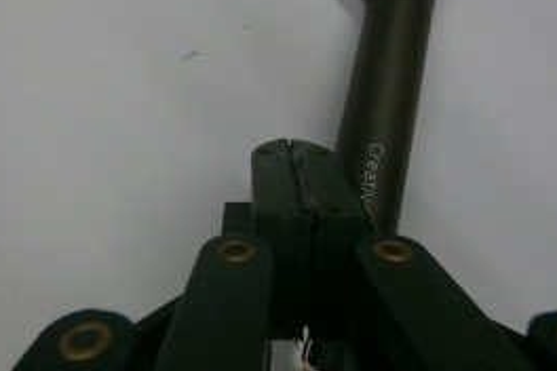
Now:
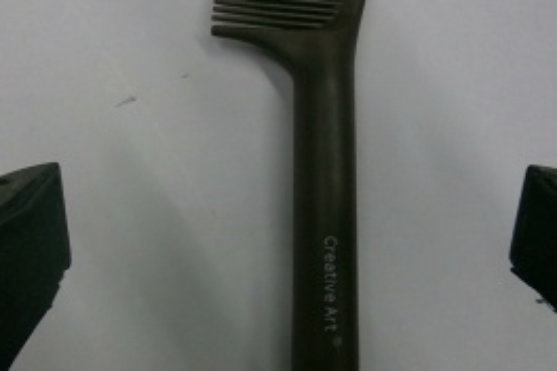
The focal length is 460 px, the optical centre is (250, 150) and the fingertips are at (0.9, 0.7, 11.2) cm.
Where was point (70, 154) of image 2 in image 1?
[138, 109]
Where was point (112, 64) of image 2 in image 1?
[172, 22]
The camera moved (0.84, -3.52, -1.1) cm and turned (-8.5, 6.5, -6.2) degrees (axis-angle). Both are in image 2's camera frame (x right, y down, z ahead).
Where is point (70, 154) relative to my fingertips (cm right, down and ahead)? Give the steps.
Match in image 1: (138, 109)
Lens distortion: small
Corrected for the turn = (138, 109) rotated by (8.5, -6.5, 6.2) degrees = (86, 20)
Shift in y = 20 - 154 = -134 px
Pixels from centre = 20 - 150 = -130 px
Depth = (focal length * move down - pixels from centre * move ahead) / shift = (460 * (-3.52) - (-130) * (-1.1)) / (-134) = (-1619.2 - 143) / (-134) = -1762.2 / (-134) = 13.2 cm
Right of the camera = (x - centre x) * depth / focal length = (70 - 250) * 13.2 / 460 = -5.2 cm
Down from the camera = (y - centre y) * depth / focal length = (154 - 150) * 13.2 / 460 = 0.1 cm
Offset = (right, down, depth) - fingertips = (-5.2, 0.1, 13.2) - (0.9, 0.7, 11.2) = (-6.1, -0.6, 2.0) cm
Is that point where the fingertips would close? no
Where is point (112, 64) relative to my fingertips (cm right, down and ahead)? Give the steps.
Match in image 1: (172, 22)
Lens distortion: small
Corrected for the turn = (172, 22) rotated by (8.5, -6.5, 6.2) degrees = (130, -71)
Shift in y = -71 - 64 = -135 px
Pixels from centre = -71 - 150 = -221 px
Depth = (focal length * move down - pixels from centre * move ahead) / shift = (460 * (-3.52) - (-221) * (-1.1)) / (-135) = (-1619.2 - 243.1) / (-135) = -1862.3 / (-135) = 13.8 cm
Right of the camera = (x - centre x) * depth / focal length = (112 - 250) * 13.8 / 460 = -4.1 cm
Down from the camera = (y - centre y) * depth / focal length = (64 - 150) * 13.8 / 460 = -2.6 cm
Offset = (right, down, depth) - fingertips = (-4.1, -2.6, 13.8) - (0.9, 0.7, 11.2) = (-5.0, -3.3, 2.6) cm
Is that point where the fingertips would close? no
